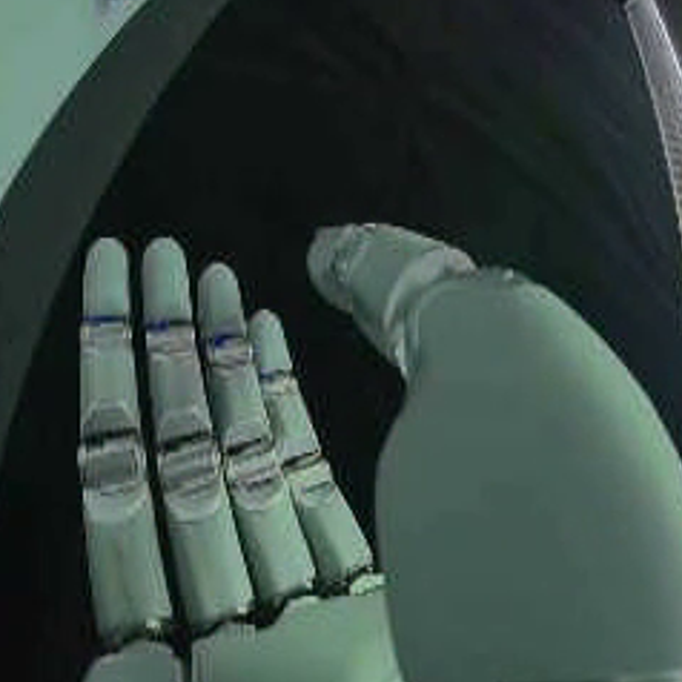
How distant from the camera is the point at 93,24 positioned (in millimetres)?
188

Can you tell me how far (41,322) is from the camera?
0.259 m

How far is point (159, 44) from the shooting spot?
28.9 centimetres

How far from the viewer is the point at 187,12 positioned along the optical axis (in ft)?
1.017

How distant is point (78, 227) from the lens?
10.95 inches

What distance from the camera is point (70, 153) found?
0.754 ft

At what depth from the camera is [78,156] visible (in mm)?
242

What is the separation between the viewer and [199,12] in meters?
0.332

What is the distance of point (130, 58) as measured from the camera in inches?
10.10
